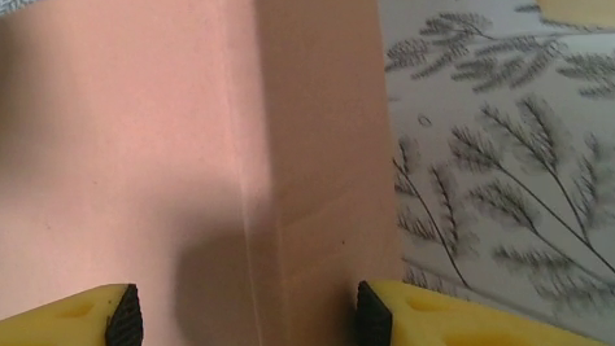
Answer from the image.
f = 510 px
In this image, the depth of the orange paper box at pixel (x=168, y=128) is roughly 10.0 cm.
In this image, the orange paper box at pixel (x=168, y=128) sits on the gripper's left.
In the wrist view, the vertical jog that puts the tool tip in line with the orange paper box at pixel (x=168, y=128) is 2.6 cm up.
